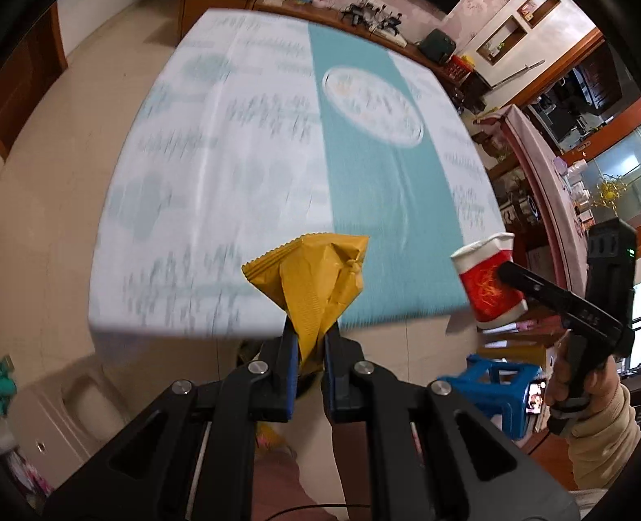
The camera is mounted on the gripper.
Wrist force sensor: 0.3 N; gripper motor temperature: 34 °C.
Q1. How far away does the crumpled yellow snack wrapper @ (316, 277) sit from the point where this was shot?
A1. Around 10.7 centimetres

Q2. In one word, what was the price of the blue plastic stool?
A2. Unknown

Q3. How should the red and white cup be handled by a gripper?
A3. It should be held with light, even pressure so that its thin wall is not crushed.

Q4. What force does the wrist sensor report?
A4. The wrist force sensor reports 0.3 N.

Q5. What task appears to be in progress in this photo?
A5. Items such as a wrapper and a cup appear to be being picked up with hand-held grippers, possibly to clear the table.

